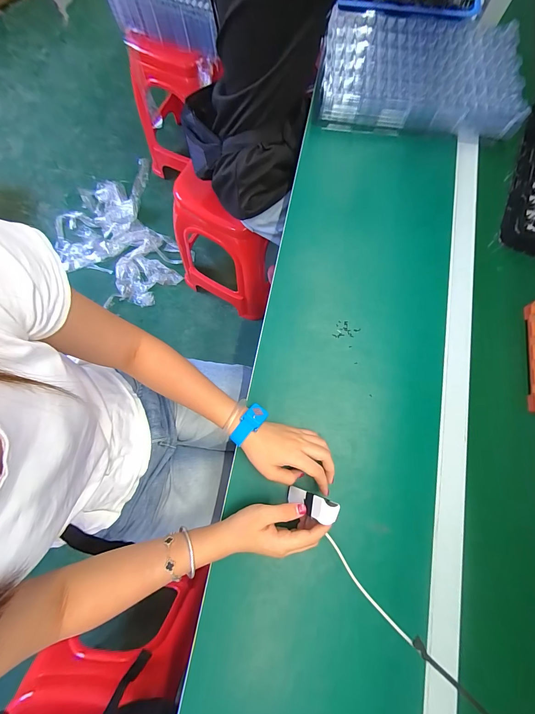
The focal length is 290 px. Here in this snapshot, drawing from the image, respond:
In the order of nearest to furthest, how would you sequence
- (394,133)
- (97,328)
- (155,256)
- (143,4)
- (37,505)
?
(37,505) → (97,328) → (394,133) → (143,4) → (155,256)

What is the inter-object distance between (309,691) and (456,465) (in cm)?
35.1

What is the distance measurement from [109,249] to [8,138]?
0.70 m

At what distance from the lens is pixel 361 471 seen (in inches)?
16.97

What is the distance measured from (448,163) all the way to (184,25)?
0.87 meters

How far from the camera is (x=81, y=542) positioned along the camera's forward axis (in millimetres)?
427

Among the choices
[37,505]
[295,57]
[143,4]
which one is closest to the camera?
[37,505]

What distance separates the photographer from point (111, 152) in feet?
4.34

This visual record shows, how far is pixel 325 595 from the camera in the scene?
389 mm

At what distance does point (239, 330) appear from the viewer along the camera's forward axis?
46.84 inches

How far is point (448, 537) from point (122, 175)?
166.3 cm

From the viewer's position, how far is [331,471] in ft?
1.32

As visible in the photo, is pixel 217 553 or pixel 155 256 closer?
pixel 217 553

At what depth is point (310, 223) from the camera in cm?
52.3

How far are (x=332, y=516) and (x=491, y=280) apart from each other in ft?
1.65

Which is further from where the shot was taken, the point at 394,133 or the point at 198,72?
the point at 198,72

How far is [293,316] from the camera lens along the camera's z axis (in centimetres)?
48.2

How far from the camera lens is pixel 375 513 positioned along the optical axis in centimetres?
41.5

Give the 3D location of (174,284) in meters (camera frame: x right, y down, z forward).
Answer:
(-0.388, -0.300, 1.224)

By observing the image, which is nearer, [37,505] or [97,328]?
[37,505]

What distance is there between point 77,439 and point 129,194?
1353mm

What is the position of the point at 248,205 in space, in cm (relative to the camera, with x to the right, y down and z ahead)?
(-4.2, -34.1, 66.5)

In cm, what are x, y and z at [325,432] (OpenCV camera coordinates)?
(8.8, 11.3, 44.5)
